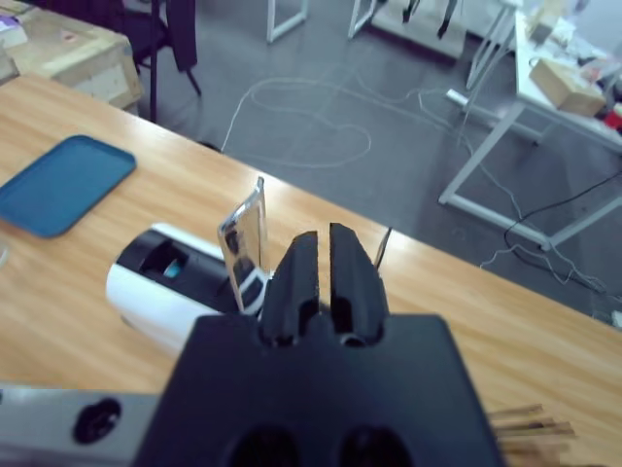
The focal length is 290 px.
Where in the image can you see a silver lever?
(243,229)

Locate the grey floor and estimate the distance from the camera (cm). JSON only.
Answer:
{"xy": [321, 126], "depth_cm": 200.1}

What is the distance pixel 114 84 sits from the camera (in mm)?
1160

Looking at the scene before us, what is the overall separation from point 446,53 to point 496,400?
11.603 ft

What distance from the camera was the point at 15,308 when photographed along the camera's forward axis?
0.426 meters

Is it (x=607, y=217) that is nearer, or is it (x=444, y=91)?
(x=607, y=217)

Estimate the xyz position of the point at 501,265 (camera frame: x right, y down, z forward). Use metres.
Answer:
(1.024, 0.100, 1.623)

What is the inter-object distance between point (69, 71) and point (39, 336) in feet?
3.375

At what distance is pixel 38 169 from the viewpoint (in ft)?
1.855

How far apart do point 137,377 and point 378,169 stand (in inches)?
68.39

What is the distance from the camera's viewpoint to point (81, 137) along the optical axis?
61.8cm

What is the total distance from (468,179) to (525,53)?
760mm

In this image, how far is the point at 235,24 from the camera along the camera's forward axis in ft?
8.532

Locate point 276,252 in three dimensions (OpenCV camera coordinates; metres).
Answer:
(-0.083, 0.010, 0.566)

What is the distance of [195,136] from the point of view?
5.687 ft

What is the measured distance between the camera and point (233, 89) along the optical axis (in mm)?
2061

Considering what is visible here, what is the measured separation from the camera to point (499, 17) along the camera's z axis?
2798 mm

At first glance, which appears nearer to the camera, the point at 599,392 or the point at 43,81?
the point at 599,392

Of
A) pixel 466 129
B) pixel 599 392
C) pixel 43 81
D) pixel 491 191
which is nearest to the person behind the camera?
pixel 599 392
